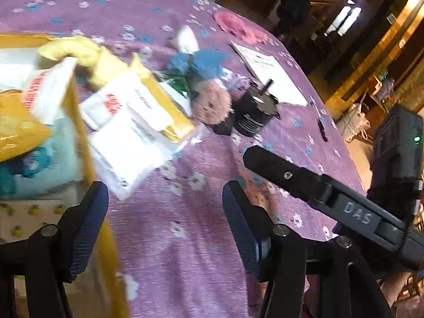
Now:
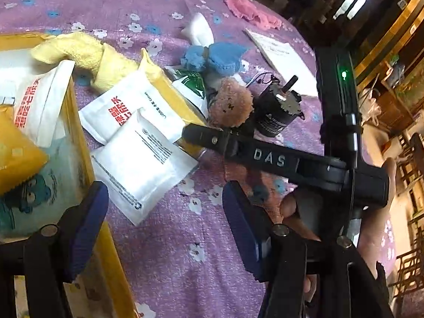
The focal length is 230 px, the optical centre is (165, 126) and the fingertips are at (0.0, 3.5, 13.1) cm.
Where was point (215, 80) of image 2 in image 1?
[198, 83]
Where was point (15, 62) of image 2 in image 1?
[22, 58]
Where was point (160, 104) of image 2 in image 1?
[148, 99]
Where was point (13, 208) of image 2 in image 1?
[16, 175]
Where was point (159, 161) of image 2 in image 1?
[144, 145]
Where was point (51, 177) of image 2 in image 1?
[53, 148]
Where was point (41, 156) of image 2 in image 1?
[45, 131]
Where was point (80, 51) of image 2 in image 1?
[81, 51]
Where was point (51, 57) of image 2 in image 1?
[55, 55]
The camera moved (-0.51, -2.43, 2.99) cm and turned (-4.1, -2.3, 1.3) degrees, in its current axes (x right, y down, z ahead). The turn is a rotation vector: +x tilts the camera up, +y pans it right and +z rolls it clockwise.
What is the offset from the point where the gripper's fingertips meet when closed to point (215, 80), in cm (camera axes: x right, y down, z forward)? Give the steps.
Same point in image 1: (198, 83)
Lens distortion: too large to triangulate
Depth by eye: about 25.7 cm
Right of the camera: about 5.8 cm
Down from the camera: about -5.3 cm
Offset = (right, down, depth) - fingertips = (5.8, -5.3, 25.7) - (0.0, 3.5, 13.1) = (5.8, -8.8, 12.6) cm
Between the fingers? no
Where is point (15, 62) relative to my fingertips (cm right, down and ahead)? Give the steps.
Same point in image 1: (22, 58)
Lens distortion: noticeable, but triangulation still works here
Corrected for the turn = (22, 58) rotated by (4.1, 2.3, -1.3) degrees = (30, 45)
Parallax in y = 45 - 62 = -17 px
Pixels from centre = 45 - 126 = -81 px
Depth = (focal length * move down - pixels from centre * move ahead) / parallax = (230 * (-2.43) - (-81) * 2.99) / (-17) = (-558.9 - (-242.19)) / (-17) = -316.71 / (-17) = 18.6 cm
Right of the camera: about -14.8 cm
Down from the camera: about -6.4 cm
Offset = (right, down, depth) - fingertips = (-14.8, -6.4, 18.6) - (0.0, 3.5, 13.1) = (-14.8, -9.9, 5.5) cm
Between the fingers? no
